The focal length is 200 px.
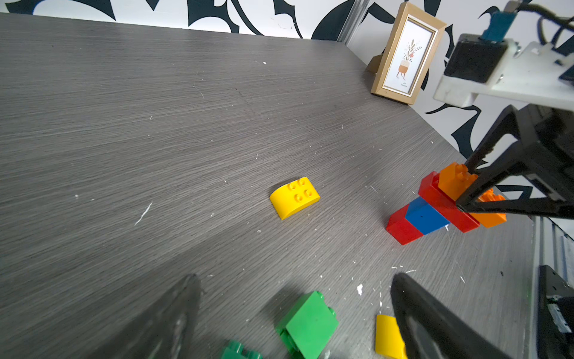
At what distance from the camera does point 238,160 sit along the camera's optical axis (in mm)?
271

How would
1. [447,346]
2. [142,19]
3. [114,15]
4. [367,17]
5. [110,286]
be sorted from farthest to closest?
[367,17], [142,19], [114,15], [110,286], [447,346]

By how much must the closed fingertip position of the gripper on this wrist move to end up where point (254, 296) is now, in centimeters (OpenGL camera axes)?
(-3.5, -5.9, -9.5)

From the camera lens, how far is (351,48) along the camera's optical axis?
30.33 inches

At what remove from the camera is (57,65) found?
0.828 feet

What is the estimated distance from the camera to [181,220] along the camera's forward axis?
204 millimetres

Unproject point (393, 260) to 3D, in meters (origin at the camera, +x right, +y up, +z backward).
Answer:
(0.138, -0.111, -0.273)

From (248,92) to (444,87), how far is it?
28.9 centimetres

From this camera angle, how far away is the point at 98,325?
145mm

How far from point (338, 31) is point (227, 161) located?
717 mm

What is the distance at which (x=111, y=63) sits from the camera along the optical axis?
0.29m

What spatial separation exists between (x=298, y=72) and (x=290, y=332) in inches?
18.32

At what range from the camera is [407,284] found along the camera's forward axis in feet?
0.28

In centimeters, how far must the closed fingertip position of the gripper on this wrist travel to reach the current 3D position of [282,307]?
12.2

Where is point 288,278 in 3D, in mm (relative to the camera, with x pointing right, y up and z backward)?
(-3, -104, -210)

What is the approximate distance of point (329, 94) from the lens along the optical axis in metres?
0.47

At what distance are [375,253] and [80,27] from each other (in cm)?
53.1

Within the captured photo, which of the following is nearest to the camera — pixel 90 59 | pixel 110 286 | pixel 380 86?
pixel 110 286

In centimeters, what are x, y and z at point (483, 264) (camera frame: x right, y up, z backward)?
(32.3, -14.6, -33.7)

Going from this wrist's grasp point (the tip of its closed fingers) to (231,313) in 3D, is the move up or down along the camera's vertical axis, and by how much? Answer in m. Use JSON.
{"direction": "down", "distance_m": 0.066}

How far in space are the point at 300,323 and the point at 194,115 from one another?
10.73 inches

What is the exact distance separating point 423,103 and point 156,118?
2.404 feet

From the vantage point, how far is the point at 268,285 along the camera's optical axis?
0.655 feet

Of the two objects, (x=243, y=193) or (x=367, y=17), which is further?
(x=367, y=17)

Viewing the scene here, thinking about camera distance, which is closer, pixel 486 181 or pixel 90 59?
pixel 486 181

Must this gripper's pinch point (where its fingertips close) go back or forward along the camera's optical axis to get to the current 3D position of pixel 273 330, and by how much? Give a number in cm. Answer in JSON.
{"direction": "forward", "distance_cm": 8.6}

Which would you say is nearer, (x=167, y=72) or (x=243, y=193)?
(x=243, y=193)
